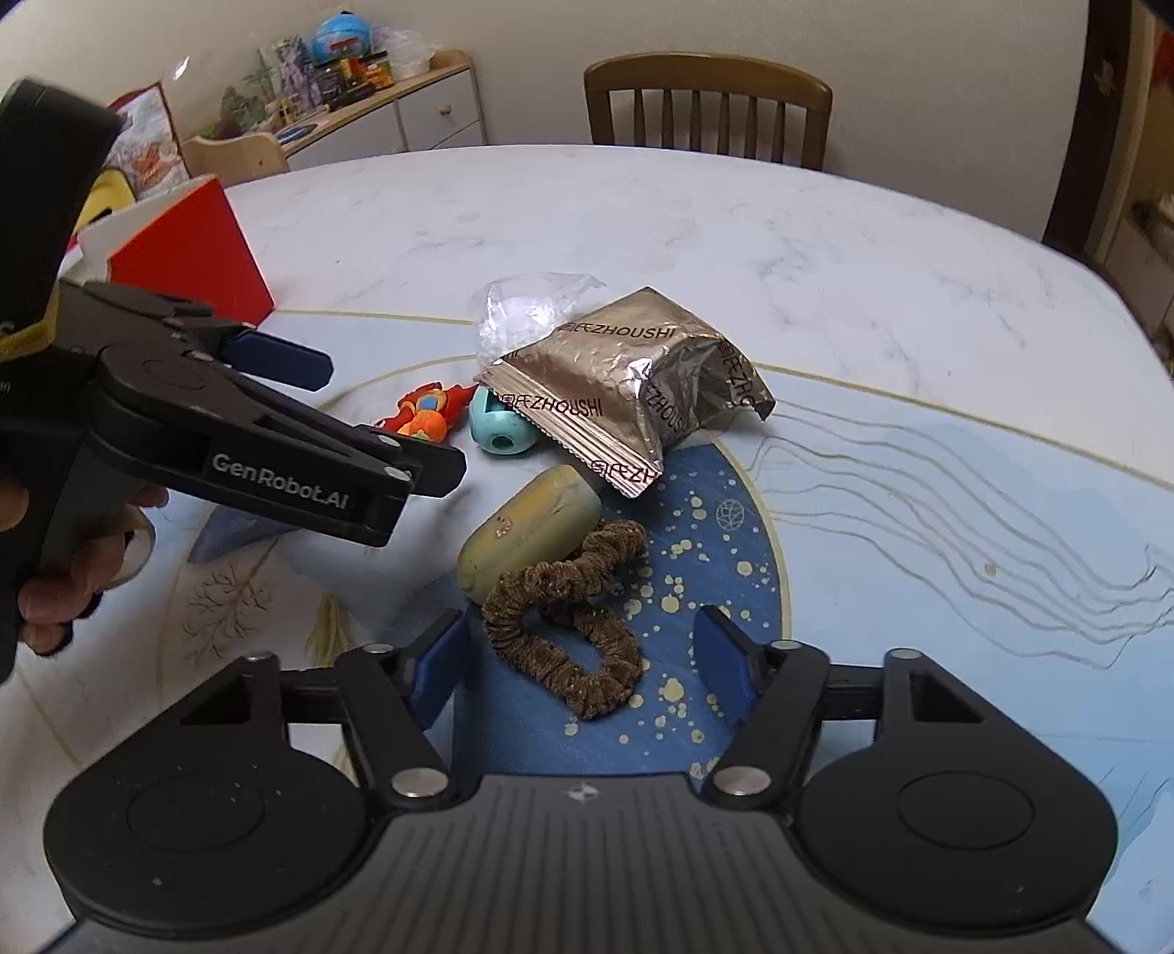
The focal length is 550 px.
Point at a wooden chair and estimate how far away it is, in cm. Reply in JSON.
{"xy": [712, 75], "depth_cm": 73.6}
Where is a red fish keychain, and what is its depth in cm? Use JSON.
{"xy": [426, 412], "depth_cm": 21.5}
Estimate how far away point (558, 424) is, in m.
0.189
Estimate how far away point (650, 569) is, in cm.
18.1
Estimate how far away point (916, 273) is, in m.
0.285
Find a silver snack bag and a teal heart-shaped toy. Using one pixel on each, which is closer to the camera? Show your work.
Silver snack bag: at (632, 390), depth ≈ 17.7 cm
Teal heart-shaped toy: at (496, 426), depth ≈ 20.2 cm
Comparison: 17.7 < 20.2
Closer: silver snack bag
